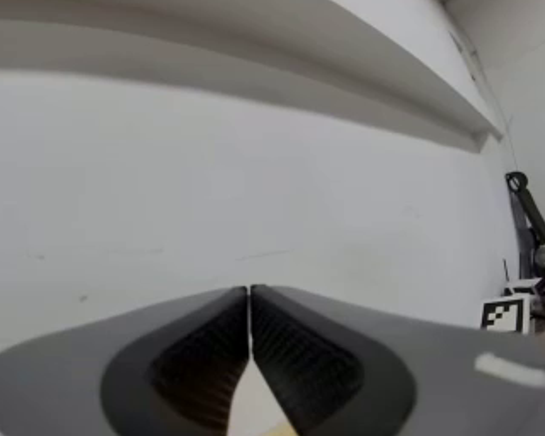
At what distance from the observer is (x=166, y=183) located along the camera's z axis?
337mm

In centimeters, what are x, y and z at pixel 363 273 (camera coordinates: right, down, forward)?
(20.0, 12.5, 56.7)

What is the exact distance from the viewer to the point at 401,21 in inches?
24.86

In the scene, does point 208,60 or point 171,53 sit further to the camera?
point 208,60

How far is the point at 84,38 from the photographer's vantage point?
26.7 centimetres

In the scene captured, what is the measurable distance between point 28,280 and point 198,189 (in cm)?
25.2

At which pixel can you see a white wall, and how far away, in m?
(31,174), 0.230 m

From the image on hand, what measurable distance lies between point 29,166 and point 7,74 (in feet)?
0.48

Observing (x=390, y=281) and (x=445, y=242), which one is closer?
(x=390, y=281)

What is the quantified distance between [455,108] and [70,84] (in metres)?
1.46

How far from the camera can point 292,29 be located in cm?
44.9

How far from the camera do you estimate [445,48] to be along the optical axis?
1.01 metres

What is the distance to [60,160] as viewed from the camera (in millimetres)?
252

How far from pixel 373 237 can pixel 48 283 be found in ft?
2.04

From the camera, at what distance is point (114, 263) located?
0.28m

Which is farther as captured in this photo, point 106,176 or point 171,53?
point 171,53

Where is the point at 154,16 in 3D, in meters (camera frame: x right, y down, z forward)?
(-0.209, -0.359, 0.337)

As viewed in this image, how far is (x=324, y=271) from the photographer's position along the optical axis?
1.623ft
